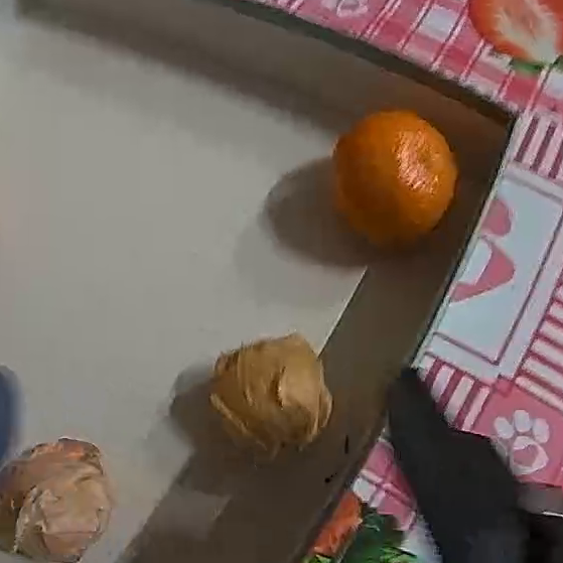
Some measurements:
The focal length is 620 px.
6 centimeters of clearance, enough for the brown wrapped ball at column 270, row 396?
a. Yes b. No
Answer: a.
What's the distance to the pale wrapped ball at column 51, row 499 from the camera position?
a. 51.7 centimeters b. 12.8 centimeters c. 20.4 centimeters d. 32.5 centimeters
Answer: b.
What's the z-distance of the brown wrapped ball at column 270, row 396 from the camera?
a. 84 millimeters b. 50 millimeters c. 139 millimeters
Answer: c.
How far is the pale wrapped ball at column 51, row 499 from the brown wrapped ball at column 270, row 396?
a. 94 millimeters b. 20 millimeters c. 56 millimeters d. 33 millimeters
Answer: c.
